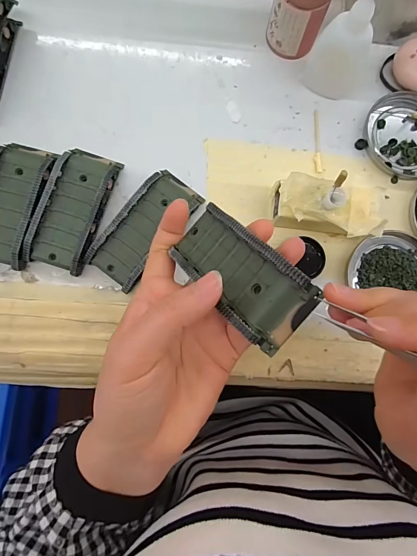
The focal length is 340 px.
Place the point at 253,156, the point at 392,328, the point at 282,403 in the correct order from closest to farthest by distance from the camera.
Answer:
the point at 392,328, the point at 253,156, the point at 282,403

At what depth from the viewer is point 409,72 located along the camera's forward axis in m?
0.275

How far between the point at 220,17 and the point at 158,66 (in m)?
0.078

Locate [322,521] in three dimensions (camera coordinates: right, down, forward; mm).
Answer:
(68, 143, 206)

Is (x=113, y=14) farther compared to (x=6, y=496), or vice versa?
(x=113, y=14)

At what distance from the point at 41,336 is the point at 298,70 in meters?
0.312

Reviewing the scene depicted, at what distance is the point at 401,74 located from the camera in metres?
0.279

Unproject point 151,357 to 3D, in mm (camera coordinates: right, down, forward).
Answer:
(-26, 37, 162)

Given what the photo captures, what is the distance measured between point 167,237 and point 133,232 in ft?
0.186

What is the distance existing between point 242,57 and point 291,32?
48 mm

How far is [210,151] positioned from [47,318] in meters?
0.187

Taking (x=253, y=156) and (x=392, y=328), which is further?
(x=253, y=156)

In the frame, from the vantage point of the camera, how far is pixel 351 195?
25.2 centimetres

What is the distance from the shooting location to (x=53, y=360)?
0.271 meters

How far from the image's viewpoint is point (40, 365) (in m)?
0.271

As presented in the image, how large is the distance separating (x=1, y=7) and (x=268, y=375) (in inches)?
14.04

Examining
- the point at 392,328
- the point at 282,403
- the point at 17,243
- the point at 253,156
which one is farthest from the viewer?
the point at 282,403

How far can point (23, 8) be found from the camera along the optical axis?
0.292 meters

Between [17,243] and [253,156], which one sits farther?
[253,156]

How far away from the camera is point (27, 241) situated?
0.263 metres

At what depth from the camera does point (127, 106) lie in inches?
11.32

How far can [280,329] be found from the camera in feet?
0.561

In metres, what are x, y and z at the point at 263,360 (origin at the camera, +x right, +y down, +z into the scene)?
(0.045, 0.066, 0.276)
